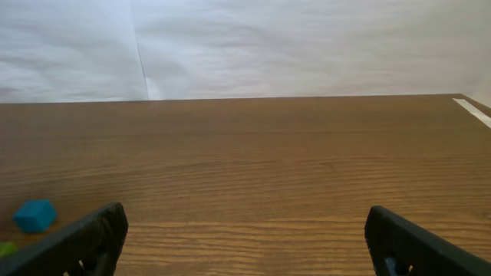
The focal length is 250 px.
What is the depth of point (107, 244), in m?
0.087
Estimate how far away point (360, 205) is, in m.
0.334
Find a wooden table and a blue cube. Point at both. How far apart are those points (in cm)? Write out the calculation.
Wooden table: at (291, 160), depth ≈ 41.9 cm
Blue cube: at (34, 216), depth ≈ 29.1 cm
Offset across the image ≈ 32.9 cm
Depth offset = 41.9 − 29.1 = 12.8 cm
Total distance = √(offset across the image² + depth offset²) = √(32.9² + 12.8²) = 35.3 cm
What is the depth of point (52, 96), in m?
0.628
